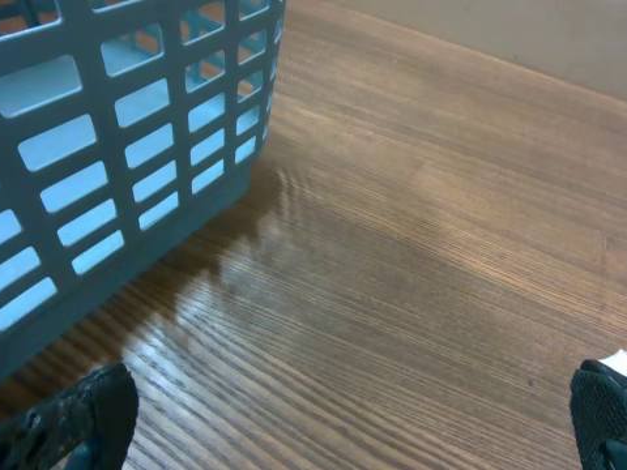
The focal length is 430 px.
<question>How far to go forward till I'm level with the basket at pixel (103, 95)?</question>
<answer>8.8 cm.</answer>
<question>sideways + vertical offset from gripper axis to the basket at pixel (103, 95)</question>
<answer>Left 9.1 cm, then up 5.1 cm.</answer>
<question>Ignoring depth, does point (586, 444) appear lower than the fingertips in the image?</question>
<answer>Yes.</answer>
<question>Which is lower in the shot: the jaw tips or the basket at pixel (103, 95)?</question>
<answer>The jaw tips.</answer>
